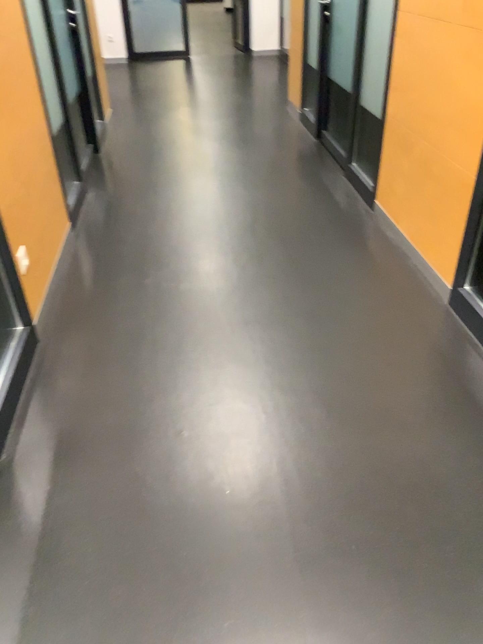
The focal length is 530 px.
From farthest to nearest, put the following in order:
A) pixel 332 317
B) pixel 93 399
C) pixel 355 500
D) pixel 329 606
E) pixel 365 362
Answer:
pixel 332 317, pixel 365 362, pixel 93 399, pixel 355 500, pixel 329 606

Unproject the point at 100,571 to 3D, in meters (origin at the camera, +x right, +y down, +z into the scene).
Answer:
(-0.37, 0.68, 1.42)

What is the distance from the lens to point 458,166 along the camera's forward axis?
2.29 meters

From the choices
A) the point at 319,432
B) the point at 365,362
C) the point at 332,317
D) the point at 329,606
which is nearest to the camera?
the point at 329,606

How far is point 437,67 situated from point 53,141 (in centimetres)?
182

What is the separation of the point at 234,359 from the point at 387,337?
25.7 inches

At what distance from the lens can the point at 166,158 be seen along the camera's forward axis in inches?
161

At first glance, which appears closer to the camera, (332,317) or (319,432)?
(319,432)

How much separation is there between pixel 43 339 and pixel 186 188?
67.4 inches

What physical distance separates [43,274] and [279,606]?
1.78 meters

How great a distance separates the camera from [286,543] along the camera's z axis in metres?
1.46

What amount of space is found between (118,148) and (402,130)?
2405 millimetres

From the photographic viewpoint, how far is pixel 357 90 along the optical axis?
12.2ft

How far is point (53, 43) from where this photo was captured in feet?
11.1

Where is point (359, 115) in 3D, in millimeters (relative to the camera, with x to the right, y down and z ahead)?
(817, -1365, 3662)

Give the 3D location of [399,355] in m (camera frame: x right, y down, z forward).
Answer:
(0.64, 0.16, 2.13)

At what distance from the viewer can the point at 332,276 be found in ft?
8.76

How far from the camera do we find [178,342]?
2.24m

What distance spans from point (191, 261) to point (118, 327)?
0.64 meters

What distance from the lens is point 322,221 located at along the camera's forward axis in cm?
319

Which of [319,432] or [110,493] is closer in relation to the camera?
[110,493]

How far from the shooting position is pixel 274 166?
4.06 meters

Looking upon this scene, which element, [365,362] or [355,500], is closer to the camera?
[355,500]
